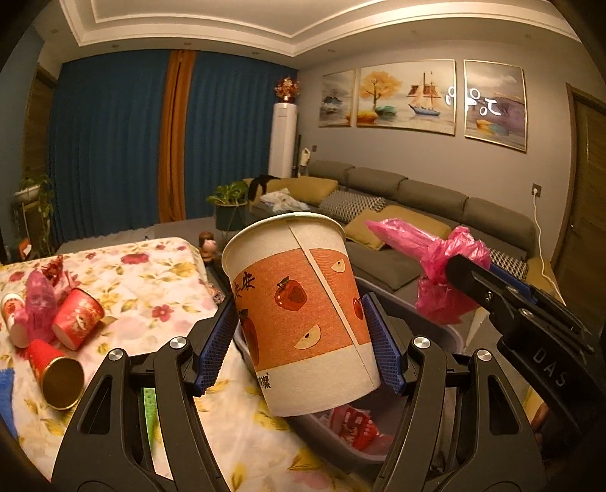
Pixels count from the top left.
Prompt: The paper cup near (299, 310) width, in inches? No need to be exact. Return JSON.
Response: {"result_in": 2}

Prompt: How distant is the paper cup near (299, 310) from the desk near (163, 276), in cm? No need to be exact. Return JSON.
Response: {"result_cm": 42}

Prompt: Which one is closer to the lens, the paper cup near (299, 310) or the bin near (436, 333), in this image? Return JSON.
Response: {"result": "paper cup"}

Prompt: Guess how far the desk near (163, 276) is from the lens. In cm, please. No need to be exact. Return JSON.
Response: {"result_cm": 40}

